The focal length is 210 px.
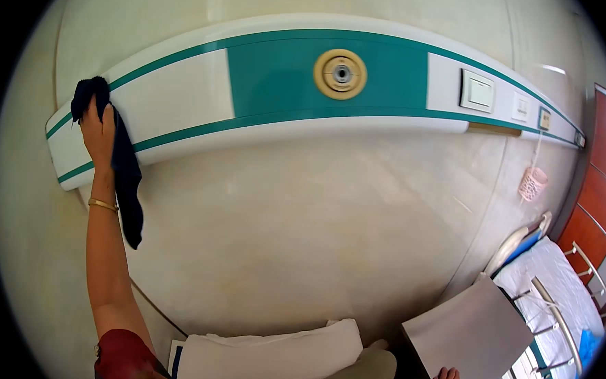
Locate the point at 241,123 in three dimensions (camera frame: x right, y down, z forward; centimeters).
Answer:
(-8.2, -8.7, 26.3)

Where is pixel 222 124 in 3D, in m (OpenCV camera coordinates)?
(-0.109, -0.087, 0.260)

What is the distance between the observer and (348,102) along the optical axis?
266 mm

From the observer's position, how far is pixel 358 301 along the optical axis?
61.5 centimetres

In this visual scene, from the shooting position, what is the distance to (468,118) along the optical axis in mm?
296

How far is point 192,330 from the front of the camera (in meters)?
0.577

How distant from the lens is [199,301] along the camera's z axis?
512 mm

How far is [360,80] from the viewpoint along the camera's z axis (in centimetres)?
24.9

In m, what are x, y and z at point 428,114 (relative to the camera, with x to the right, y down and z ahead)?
(0.207, -0.128, 0.292)

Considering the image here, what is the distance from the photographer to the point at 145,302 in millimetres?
439

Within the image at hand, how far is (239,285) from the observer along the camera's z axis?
1.639 feet

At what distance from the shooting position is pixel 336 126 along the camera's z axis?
1.040ft
